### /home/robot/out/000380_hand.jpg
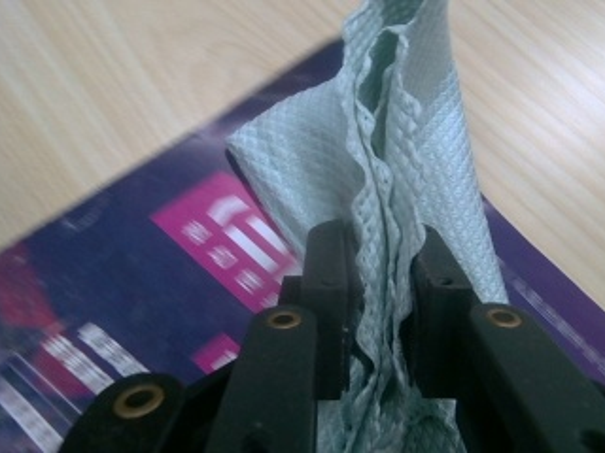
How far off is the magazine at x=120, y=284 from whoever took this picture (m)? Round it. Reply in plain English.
0.11 m, roughly.

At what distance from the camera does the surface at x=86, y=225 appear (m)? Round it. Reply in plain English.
It's 0.12 m away.

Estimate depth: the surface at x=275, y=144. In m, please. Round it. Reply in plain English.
Around 0.11 m.

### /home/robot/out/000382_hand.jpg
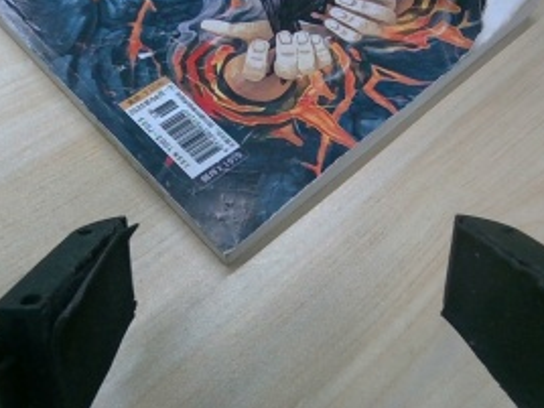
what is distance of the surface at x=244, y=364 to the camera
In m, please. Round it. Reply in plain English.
Approximately 0.12 m.

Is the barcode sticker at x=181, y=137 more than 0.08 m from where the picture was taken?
yes

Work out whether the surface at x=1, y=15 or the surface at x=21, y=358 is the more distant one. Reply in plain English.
The surface at x=1, y=15 is the more distant one.

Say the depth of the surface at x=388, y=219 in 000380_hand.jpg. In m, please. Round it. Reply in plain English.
The depth is 0.09 m.

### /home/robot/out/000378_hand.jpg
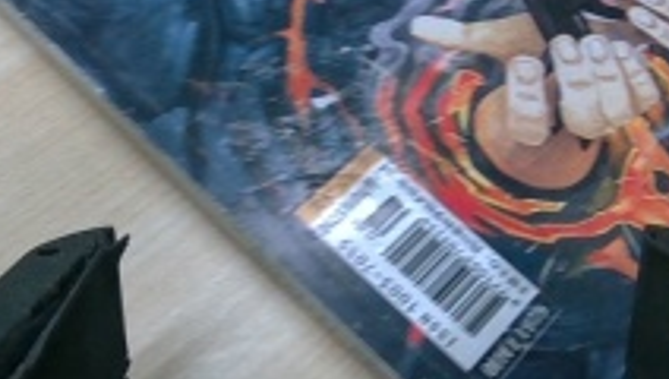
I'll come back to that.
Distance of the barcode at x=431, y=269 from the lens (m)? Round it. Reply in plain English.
About 0.12 m.

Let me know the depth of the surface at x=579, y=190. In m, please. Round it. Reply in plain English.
0.13 m, roughly.

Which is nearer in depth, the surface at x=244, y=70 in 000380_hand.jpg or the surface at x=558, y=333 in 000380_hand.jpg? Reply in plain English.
The surface at x=558, y=333 in 000380_hand.jpg, I think.

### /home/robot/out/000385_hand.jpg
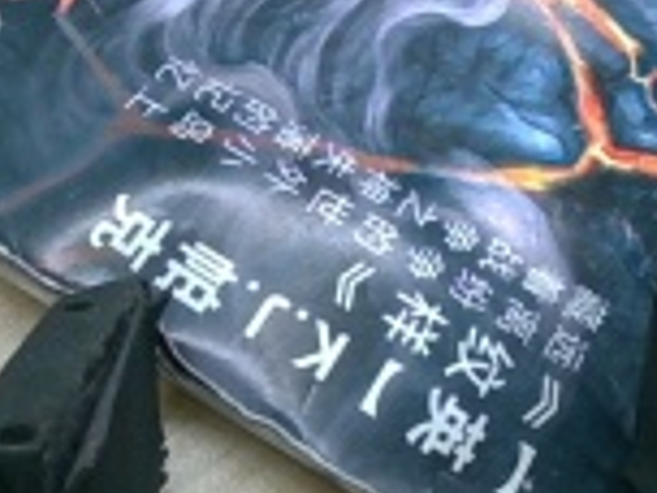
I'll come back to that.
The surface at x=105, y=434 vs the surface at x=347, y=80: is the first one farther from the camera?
no

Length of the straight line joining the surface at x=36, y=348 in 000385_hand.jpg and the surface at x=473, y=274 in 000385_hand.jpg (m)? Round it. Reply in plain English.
Looks like 0.05 m.

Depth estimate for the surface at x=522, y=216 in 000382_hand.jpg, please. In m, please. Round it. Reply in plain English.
Approximately 0.15 m.

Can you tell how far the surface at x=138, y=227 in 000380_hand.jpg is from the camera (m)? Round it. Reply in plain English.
Approximately 0.12 m.

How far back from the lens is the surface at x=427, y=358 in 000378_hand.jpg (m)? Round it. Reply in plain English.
I'd say 0.11 m.

